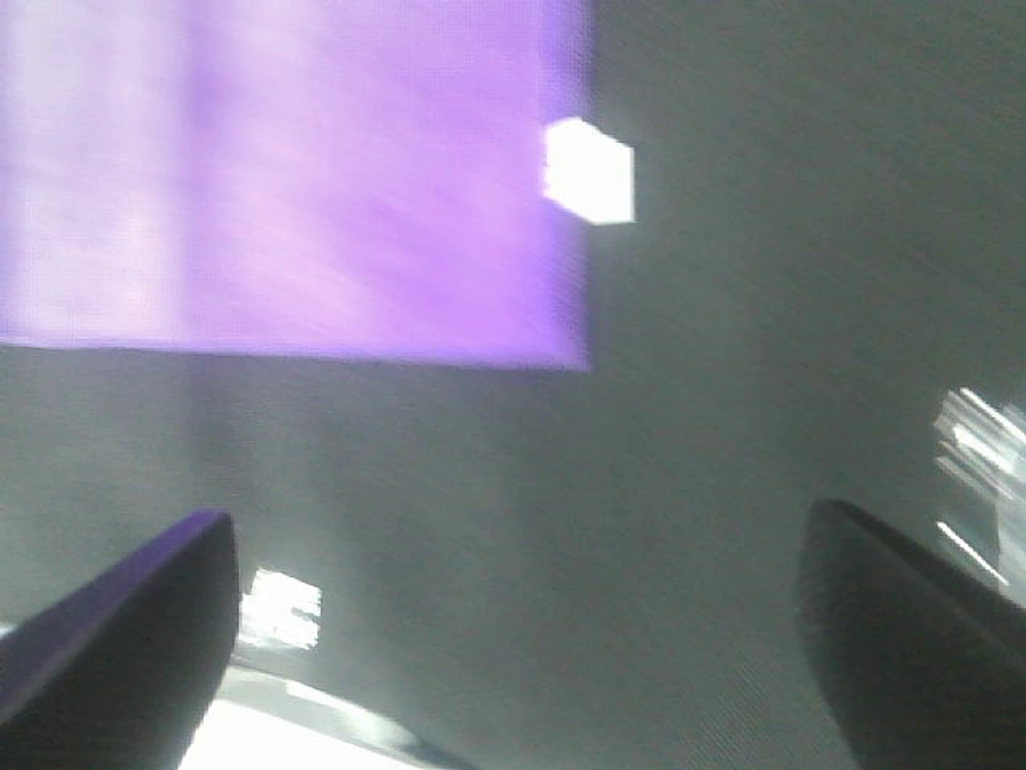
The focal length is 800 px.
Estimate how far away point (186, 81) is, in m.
0.35
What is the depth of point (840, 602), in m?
0.11
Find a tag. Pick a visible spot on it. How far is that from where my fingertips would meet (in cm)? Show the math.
Where the fingertips would meet: pixel (514, 565), depth: about 12.0 cm
Tag: pixel (589, 170), depth: about 27.9 cm
Forward = object depth - fingertip depth = 27.9 - 12.0 = 15.9 cm
Right of the fingertips: about 2.6 cm
Down from the fingertips: about -9.6 cm
Straight-line distance = sqrt(forward^2 + right^2 + down^2) = sqrt(15.9^2 + 2.6^2 + (-9.6)^2) = 18.8 cm
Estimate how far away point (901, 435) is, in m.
0.24
